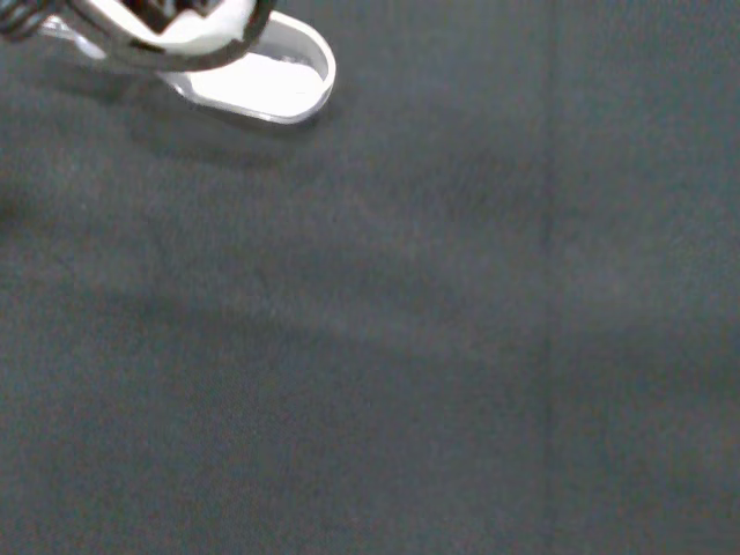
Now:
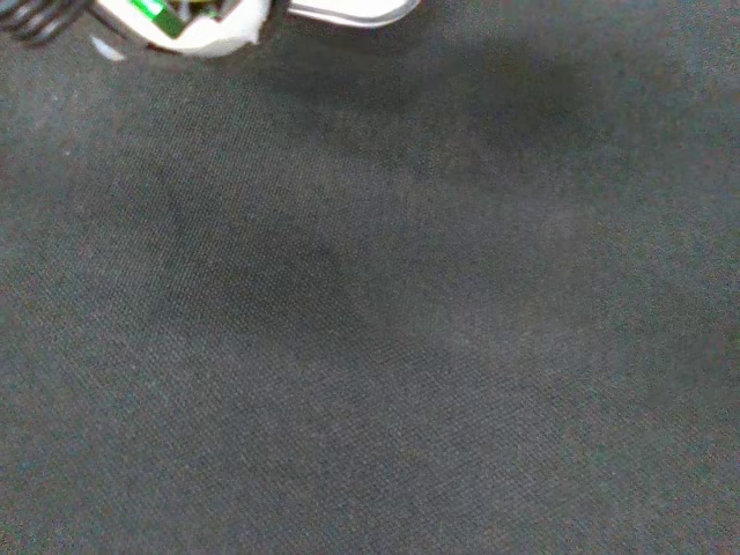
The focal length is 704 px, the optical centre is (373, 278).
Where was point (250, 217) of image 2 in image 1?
[208, 250]
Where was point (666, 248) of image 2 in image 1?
[476, 270]
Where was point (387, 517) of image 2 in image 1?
[294, 431]
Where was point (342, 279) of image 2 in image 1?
[269, 289]
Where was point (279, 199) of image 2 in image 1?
[227, 237]
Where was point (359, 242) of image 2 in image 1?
[280, 265]
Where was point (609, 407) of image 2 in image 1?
[433, 367]
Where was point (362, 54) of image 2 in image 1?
[284, 140]
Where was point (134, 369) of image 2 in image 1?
[135, 345]
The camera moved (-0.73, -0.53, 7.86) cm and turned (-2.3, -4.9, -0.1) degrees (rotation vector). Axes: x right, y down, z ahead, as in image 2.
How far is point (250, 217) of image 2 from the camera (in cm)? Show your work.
Match in image 1: (208, 250)
Lens distortion: small
Without the rotation = (208, 250) rotated by (2.3, 4.9, 0.1) degrees = (270, 222)
Parallax in x = 270 - 250 = 20 px
Pixels from centre = 270 - 373 = -103 px
Depth = (focal length * move right - pixels from centre * move ahead) / parallax = (704 * (-0.73) - (-103) * 7.86) / 20 = (-513.92 - (-809.58)) / 20 = 295.66 / 20 = 14.8 cm
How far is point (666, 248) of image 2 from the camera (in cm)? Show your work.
Match in image 1: (476, 270)
Lens distortion: small
Without the rotation = (476, 270) rotated by (2.3, 4.9, 0.1) degrees = (539, 242)
Parallax in x = 539 - 666 = -127 px
Pixels from centre = 539 - 373 = 166 px
Depth = (focal length * move right - pixels from centre * move ahead) / parallax = (704 * (-0.73) - 166 * 7.86) / (-127) = (-513.92 - 1304.76) / (-127) = -1818.68 / (-127) = 14.3 cm
